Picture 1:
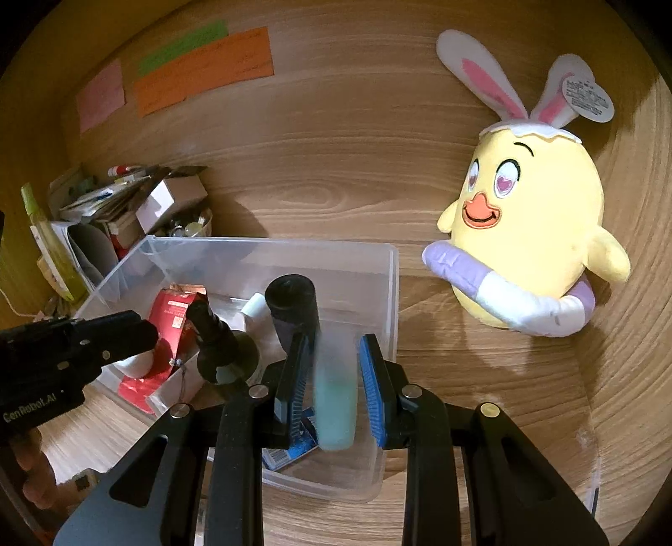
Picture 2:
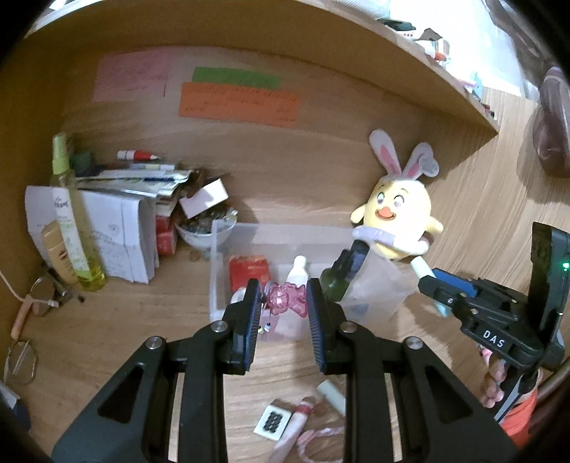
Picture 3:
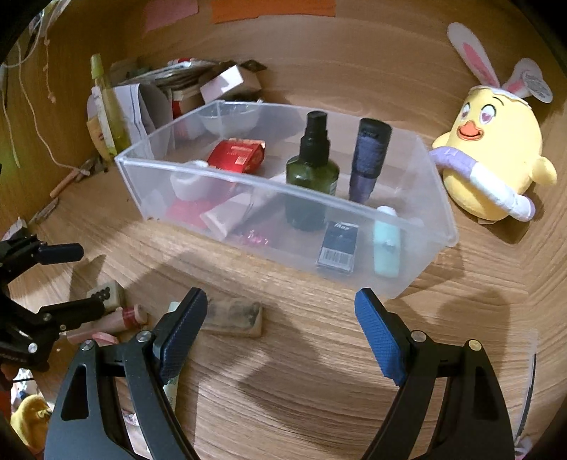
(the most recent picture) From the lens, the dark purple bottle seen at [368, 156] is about 15 centimeters away.
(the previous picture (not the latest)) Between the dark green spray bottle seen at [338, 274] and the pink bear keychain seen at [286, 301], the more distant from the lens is the dark green spray bottle.
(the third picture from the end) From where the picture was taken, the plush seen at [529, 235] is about 13 centimeters away.
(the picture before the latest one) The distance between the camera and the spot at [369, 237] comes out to 40 centimeters.
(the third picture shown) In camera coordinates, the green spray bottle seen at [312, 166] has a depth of 15 centimeters.
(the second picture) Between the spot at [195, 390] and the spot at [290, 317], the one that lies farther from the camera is the spot at [290, 317].
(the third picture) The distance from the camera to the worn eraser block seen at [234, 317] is 13 centimeters.
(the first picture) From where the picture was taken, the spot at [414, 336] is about 21 centimeters away.
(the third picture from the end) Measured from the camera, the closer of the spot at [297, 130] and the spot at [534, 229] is the spot at [534, 229].
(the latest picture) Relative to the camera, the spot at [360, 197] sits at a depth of 18 centimeters.
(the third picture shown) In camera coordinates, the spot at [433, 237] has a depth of 9 centimeters.
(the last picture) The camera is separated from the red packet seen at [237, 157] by 23 centimeters.
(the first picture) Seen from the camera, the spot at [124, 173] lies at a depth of 28 centimeters.
